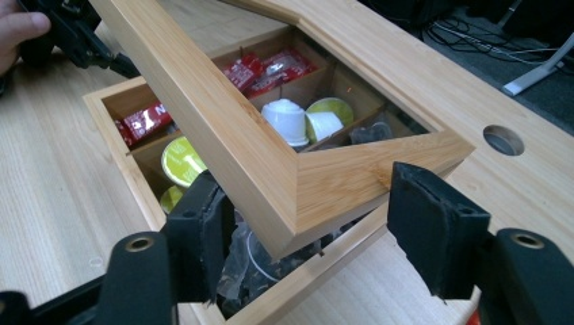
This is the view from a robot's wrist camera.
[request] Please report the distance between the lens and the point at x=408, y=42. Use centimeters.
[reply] It's roughly 46.6 cm from the lens.
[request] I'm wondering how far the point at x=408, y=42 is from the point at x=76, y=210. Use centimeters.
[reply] Roughly 49.2 cm.
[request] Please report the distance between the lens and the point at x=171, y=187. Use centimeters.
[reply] It's 25.7 cm away.
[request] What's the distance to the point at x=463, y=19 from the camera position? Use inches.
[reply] Close to 71.8 in.
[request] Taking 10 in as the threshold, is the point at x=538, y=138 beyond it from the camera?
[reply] Yes
